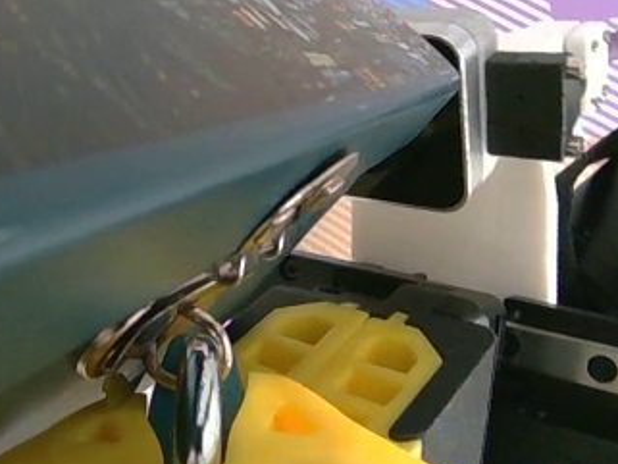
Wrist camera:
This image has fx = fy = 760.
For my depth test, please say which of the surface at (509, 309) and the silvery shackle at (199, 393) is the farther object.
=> the surface at (509, 309)
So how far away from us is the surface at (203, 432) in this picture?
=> 7.4 cm
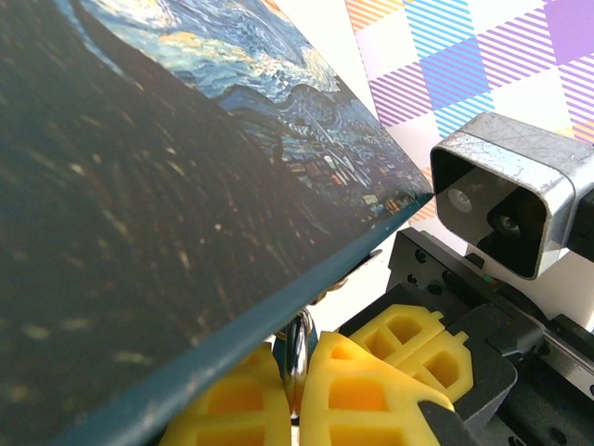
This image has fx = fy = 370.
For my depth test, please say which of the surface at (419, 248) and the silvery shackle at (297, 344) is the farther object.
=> the surface at (419, 248)
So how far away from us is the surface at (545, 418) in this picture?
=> 13.3 cm
